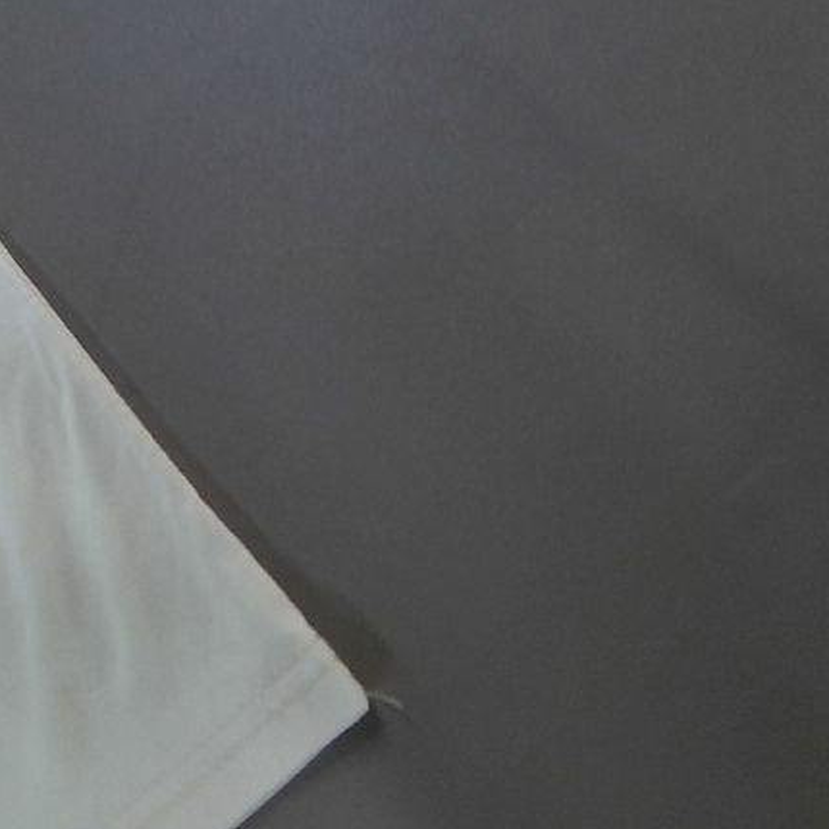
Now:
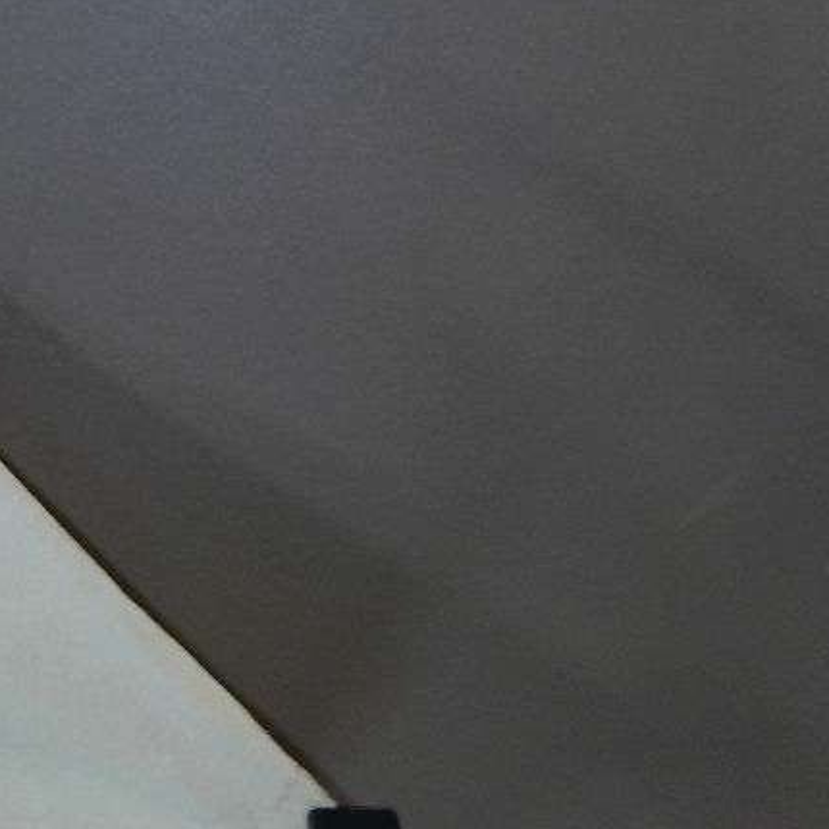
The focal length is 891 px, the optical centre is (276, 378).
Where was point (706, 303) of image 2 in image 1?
[766, 298]
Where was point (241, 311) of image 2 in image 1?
[330, 267]
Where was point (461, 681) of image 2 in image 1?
[498, 624]
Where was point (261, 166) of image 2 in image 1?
[362, 137]
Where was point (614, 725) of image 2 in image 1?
[637, 679]
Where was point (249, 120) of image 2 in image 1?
[356, 94]
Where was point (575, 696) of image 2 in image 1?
[603, 648]
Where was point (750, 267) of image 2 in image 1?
[812, 268]
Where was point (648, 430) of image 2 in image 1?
[699, 411]
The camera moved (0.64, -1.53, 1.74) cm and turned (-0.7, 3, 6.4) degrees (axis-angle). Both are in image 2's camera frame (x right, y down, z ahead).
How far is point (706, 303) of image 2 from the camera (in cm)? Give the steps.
Same point in image 1: (766, 298)
Lens distortion: small
With the camera's turn undone = (766, 298) rotated by (0.7, -3, -6.4) degrees = (696, 239)
Disparity in y = 239 - 303 = -64 px
Pixels from centre = 239 - 378 = -139 px
Depth = (focal length × move down - pixels from centre × move ahead) / disparity = (891 × (-1.53) - (-139) × 1.74) / (-64) = (-1363.23 - (-241.86)) / (-64) = -1121.37 / (-64) = 17.5 cm
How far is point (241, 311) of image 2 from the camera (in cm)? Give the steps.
Same point in image 1: (330, 267)
Lens distortion: small
With the camera's turn undone = (330, 267) rotated by (0.7, -3, -6.4) degrees = (270, 253)
Disparity in y = 253 - 311 = -58 px
Pixels from centre = 253 - 378 = -125 px
Depth = (focal length × move down - pixels from centre × move ahead) / disparity = (891 × (-1.53) - (-125) × 1.74) / (-58) = (-1363.23 - (-217.5)) / (-58) = -1145.73 / (-58) = 19.8 cm
